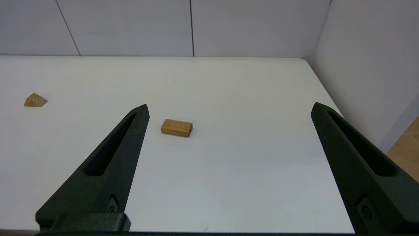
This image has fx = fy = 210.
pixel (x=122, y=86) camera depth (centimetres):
56
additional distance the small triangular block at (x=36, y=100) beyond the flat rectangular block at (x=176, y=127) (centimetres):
9
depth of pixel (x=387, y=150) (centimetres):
38
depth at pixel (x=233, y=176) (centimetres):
34
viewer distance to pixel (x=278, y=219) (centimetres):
28
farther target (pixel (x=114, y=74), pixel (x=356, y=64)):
pixel (x=114, y=74)
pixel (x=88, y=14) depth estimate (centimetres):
62
